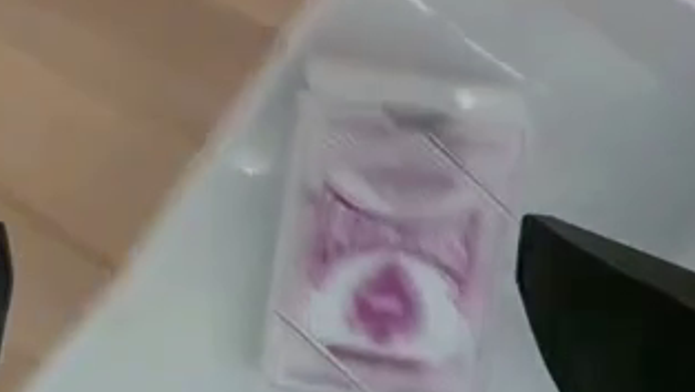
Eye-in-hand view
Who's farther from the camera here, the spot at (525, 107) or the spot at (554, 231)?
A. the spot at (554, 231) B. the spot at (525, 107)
B
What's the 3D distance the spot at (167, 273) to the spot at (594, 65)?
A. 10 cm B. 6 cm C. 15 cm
C
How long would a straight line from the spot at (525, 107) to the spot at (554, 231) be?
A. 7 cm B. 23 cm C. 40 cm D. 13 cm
D
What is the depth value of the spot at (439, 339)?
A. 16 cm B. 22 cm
B
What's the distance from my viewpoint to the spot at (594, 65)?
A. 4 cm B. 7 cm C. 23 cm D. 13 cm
C
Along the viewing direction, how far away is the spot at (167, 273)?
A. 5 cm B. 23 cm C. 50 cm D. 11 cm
B
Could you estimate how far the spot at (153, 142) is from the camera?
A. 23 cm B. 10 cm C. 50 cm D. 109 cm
A
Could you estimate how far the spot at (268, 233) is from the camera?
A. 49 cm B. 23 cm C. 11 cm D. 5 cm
B
